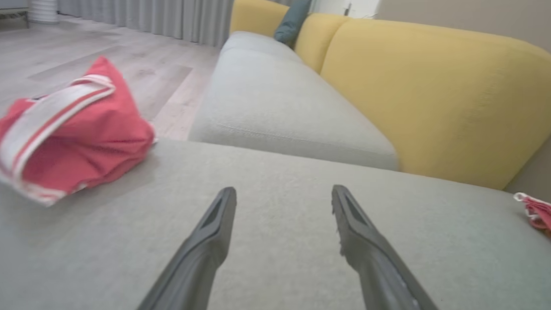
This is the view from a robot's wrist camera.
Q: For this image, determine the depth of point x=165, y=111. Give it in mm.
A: 1344
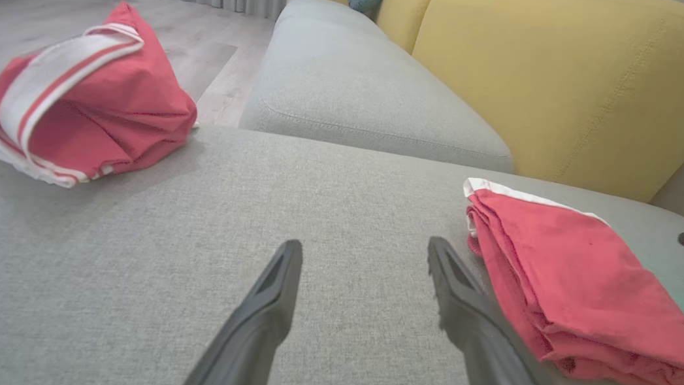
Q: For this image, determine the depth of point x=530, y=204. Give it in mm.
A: 255
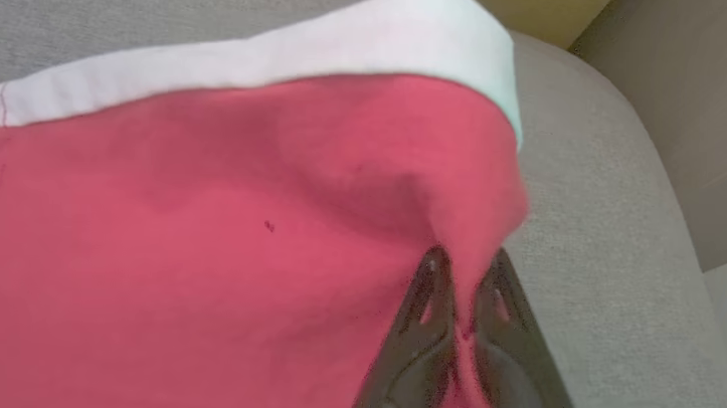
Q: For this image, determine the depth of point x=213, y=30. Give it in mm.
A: 248
